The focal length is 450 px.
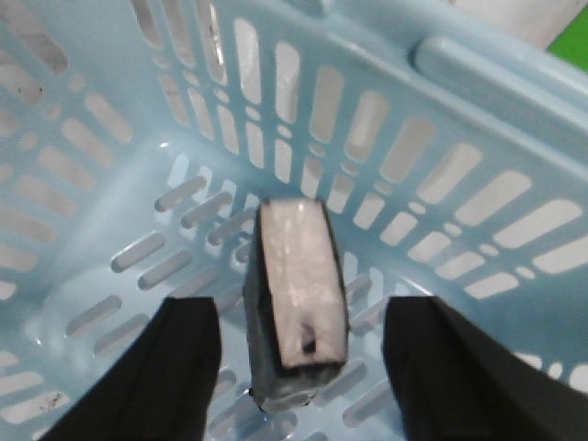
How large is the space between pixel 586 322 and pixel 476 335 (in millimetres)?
136

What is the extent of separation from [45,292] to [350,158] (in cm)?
20.9

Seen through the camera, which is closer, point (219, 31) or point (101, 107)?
point (219, 31)

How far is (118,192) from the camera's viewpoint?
0.306 metres

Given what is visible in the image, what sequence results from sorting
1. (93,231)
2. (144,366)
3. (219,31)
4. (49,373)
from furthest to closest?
(93,231)
(49,373)
(219,31)
(144,366)

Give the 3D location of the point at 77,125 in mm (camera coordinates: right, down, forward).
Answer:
(-116, -46, 247)

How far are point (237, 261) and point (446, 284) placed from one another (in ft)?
0.439

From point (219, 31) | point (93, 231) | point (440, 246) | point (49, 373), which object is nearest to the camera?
point (219, 31)

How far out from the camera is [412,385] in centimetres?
9.3

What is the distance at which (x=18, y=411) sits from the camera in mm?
278

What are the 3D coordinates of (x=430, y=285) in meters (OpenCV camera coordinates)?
(0.089, 0.048, 0.292)

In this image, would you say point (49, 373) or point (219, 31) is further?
point (49, 373)

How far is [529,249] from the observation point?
0.640 feet

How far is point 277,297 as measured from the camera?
104mm

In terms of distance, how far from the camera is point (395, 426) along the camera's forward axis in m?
0.275

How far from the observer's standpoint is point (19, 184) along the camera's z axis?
23.2 cm

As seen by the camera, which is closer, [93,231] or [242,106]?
[242,106]

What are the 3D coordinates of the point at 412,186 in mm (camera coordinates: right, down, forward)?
(55, -10, 208)

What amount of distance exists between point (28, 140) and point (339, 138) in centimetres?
15.1

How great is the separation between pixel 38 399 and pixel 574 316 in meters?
0.299

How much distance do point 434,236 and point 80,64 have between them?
0.200 metres

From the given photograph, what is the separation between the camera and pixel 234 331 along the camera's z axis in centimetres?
28.6

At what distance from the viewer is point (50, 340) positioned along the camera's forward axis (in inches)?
11.05
